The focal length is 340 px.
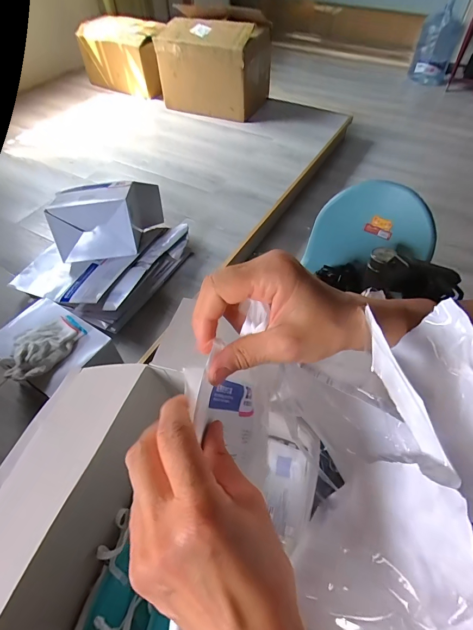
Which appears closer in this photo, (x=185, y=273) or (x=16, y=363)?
(x=16, y=363)

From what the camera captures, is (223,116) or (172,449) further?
(223,116)

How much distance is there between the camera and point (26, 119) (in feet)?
6.050

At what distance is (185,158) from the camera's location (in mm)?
1552

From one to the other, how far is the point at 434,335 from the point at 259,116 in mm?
1778

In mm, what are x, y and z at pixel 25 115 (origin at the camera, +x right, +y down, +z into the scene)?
(-1134, -1073, 1838)

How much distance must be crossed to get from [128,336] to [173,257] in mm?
313

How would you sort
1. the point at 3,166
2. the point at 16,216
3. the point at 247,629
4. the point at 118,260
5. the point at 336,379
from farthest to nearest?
1. the point at 3,166
2. the point at 16,216
3. the point at 118,260
4. the point at 336,379
5. the point at 247,629

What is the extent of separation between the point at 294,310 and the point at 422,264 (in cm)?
17.3

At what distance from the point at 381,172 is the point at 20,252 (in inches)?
66.09

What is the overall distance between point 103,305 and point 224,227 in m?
0.675

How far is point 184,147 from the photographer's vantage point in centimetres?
159.5

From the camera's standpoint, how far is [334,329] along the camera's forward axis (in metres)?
0.238

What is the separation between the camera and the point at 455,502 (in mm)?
175

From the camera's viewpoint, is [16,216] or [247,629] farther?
[16,216]

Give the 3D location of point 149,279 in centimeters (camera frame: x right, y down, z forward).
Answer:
(-27.1, -10.9, 106.1)

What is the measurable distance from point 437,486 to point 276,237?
141.7 cm

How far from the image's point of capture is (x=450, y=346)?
0.245 metres

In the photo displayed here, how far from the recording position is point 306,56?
230.4 cm

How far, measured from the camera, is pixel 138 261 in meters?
1.140

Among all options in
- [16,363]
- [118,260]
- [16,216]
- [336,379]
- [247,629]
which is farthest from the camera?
[16,216]

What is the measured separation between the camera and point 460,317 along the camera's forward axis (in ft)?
0.780

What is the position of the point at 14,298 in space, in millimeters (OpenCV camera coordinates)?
(-698, -50, 1072)
